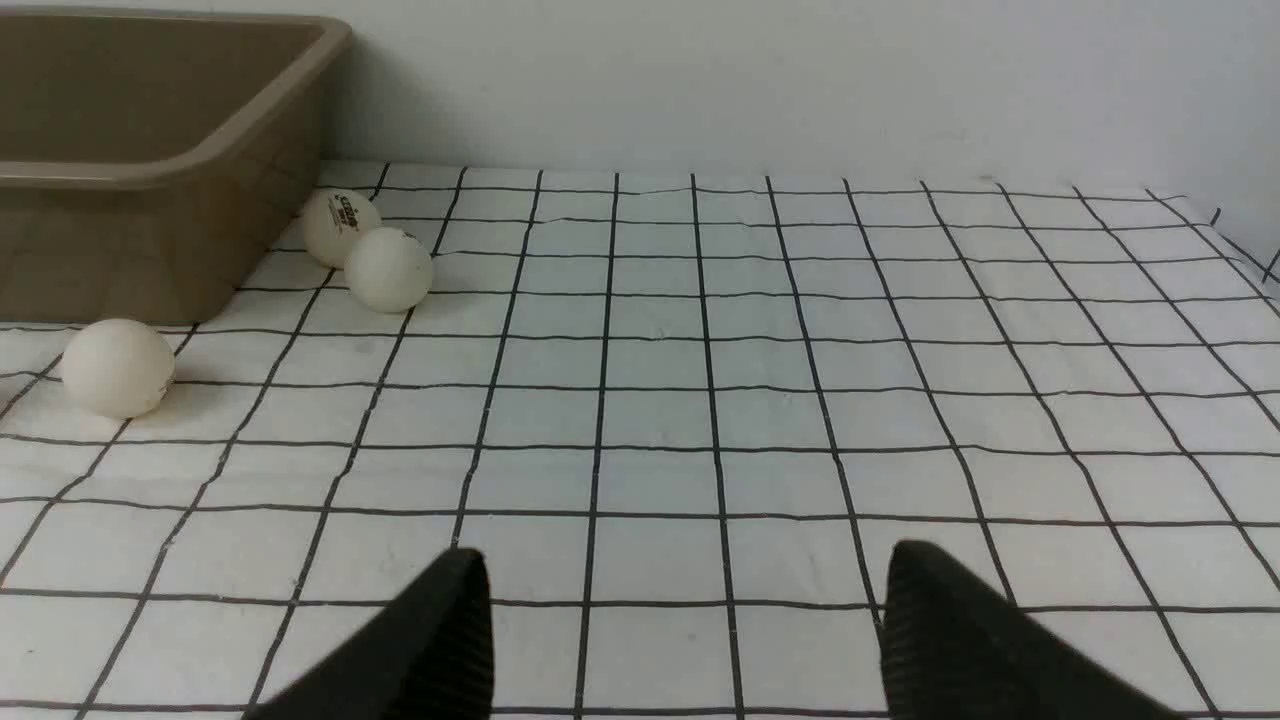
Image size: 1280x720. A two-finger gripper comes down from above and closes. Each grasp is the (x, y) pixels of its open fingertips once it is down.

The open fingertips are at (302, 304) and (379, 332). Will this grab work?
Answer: No

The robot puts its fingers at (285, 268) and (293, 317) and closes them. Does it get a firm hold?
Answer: No

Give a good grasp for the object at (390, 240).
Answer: [[315, 290], [470, 282]]

